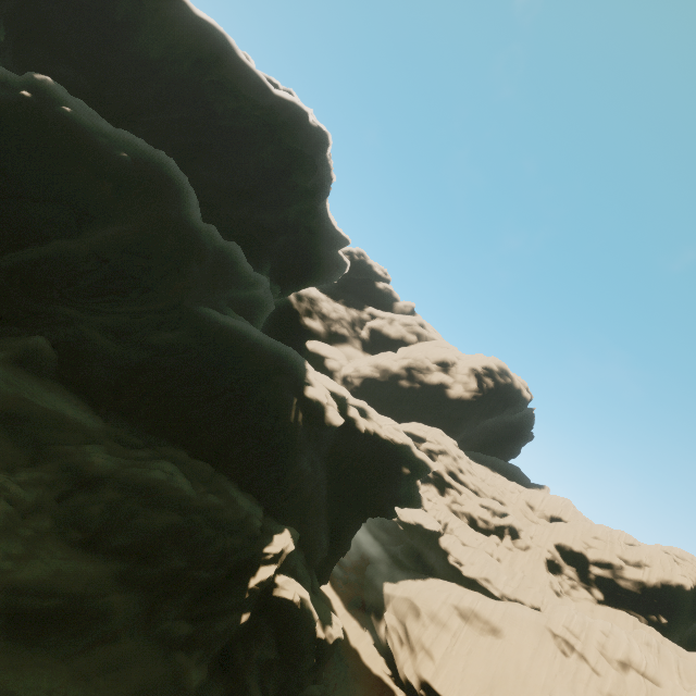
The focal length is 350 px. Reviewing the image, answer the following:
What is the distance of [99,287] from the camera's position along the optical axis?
1911 centimetres

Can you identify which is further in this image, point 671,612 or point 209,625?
point 671,612

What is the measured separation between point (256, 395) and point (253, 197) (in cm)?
2715

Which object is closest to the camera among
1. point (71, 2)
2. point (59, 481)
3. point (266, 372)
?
point (59, 481)

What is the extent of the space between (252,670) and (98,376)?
1656cm

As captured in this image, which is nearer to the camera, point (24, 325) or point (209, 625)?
point (209, 625)

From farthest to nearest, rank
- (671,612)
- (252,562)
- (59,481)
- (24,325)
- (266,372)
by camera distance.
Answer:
(671,612) → (266,372) → (24,325) → (252,562) → (59,481)

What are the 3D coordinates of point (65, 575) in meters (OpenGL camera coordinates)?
(-9.39, -7.58, -11.58)

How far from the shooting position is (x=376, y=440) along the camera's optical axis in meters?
31.8

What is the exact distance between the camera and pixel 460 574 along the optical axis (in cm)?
4019

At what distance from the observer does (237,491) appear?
2008 cm

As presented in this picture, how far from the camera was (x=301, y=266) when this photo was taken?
181 ft

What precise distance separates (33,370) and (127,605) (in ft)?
38.3

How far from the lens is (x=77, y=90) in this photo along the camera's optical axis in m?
30.4

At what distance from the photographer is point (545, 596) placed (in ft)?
118

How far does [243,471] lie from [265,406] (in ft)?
14.2

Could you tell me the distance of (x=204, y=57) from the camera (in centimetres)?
3359

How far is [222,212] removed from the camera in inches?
1570

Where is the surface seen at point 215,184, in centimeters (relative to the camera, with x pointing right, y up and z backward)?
(-1410, 1746, -3712)

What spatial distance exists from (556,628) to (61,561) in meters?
38.0

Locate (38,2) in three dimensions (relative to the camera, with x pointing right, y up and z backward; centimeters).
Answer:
(-2667, 2977, -3000)

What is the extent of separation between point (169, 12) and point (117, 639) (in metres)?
48.9

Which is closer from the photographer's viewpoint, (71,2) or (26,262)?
(26,262)
